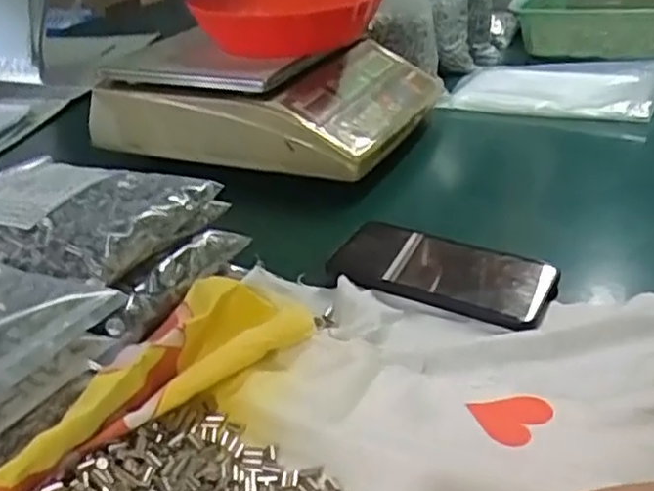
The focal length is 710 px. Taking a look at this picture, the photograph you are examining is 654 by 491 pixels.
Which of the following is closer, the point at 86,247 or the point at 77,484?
the point at 77,484

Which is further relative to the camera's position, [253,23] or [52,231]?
[253,23]

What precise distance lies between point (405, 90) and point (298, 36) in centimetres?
14.4

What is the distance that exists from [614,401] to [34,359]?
1.033 feet

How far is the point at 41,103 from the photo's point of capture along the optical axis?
985 mm

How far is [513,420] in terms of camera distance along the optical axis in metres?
0.398

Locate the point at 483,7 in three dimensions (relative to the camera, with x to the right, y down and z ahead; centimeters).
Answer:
(23.9, -36.4, 107.1)

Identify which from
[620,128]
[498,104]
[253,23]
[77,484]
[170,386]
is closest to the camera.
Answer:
[77,484]

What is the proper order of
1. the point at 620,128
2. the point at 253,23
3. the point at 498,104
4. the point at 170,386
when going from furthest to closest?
the point at 498,104 → the point at 620,128 → the point at 253,23 → the point at 170,386

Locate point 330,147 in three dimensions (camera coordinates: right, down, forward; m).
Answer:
(0.004, -0.092, 0.661)

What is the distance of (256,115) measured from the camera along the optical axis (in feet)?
2.224

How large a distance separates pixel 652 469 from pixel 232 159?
49.3 cm

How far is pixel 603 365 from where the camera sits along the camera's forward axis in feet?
1.414

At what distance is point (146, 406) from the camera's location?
0.396 metres

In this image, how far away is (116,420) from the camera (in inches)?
15.66

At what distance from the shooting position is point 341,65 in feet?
2.568

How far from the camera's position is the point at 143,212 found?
461 mm

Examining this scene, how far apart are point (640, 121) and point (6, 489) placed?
71.8 cm

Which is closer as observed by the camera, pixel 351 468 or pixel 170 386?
pixel 351 468

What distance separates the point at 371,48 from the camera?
833 mm

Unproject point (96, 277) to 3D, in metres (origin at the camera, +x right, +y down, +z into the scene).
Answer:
(-0.134, 0.018, 0.417)

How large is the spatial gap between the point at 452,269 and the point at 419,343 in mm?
74

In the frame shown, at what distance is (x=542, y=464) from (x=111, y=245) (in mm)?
276
